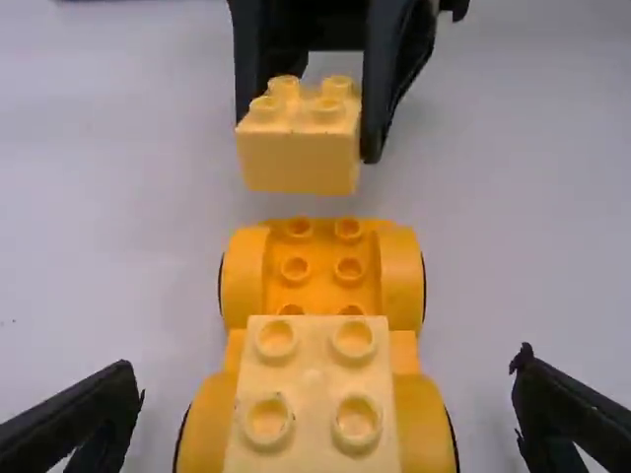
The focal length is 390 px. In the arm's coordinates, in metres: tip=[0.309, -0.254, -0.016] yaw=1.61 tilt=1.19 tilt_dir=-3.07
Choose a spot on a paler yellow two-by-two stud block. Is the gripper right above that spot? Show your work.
Paler yellow two-by-two stud block: pixel (315, 395)
Spot straight below the gripper: (325, 379)
Error right in the picture: about -0.001 m
Error up in the picture: about -0.010 m
Picture right, in the arm's axes = (cos(yaw), sin(yaw)) = (cos(1.61), sin(1.61)) = (-0.039, 0.999)
Picture up, in the arm's axes = (-sin(yaw), cos(yaw)) = (-0.999, -0.039)
Move = error right * picture right + error up * picture up = -0.001 * (-0.039, 0.999) + (-0.010) * (-0.999, -0.039) = (0.010, -0.001) m
Target = tip + move = (0.309, -0.254) + (0.010, -0.001) = (0.319, -0.255) m
Distance to move = sqrt(0.010^2 + (-0.001)^2) = 0.010 m
Lined up (within 0.02 m)? 0.010 < 0.02, so yes
